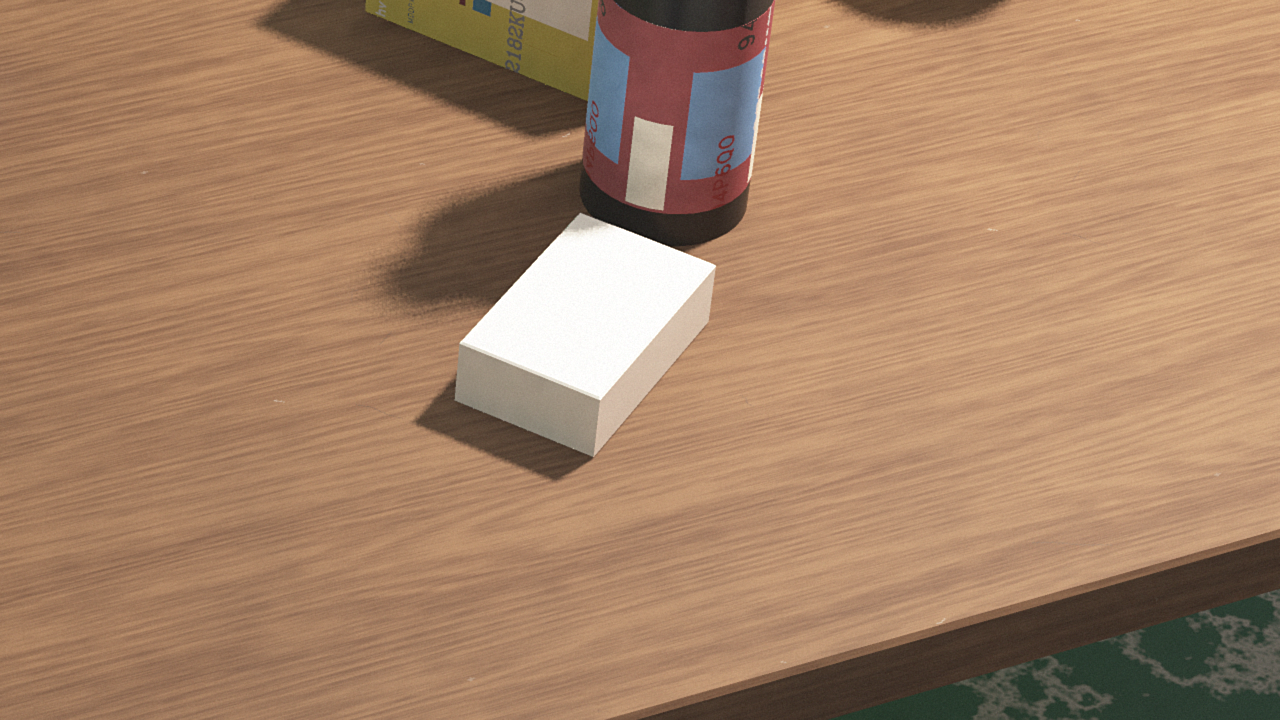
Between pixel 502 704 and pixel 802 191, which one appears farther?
pixel 802 191

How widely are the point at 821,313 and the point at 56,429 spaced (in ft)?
0.925

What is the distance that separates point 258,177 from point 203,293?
0.072 metres

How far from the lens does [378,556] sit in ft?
4.573

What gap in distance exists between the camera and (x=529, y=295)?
146.6 centimetres

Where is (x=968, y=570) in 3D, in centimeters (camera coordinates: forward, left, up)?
(141.6, -11.1, -7.1)

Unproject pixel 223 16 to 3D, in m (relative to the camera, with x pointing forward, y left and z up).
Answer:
(1.627, 0.162, 0.133)

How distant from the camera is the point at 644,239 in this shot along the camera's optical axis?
1.497 metres

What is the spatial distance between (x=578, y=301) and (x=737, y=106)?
10.1 centimetres

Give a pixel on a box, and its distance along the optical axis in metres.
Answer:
[584, 334], 1.452 metres

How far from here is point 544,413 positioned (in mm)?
1442

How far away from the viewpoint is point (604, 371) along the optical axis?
4.714ft

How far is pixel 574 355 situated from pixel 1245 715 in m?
1.102

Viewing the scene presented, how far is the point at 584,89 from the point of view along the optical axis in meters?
1.602

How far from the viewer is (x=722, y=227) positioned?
154.4 cm

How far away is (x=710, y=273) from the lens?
148.7cm
